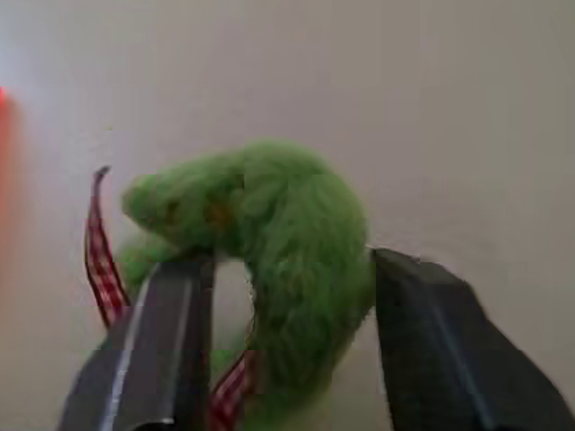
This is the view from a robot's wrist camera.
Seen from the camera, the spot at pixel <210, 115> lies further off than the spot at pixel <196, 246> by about 0.11 m.
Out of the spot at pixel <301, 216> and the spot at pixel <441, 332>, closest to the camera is the spot at pixel <441, 332>.
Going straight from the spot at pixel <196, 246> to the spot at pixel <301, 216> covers 0.02 m.
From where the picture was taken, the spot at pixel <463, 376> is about 0.06 m away.
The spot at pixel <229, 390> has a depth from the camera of 0.09 m.
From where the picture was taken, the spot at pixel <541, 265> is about 0.12 m away.
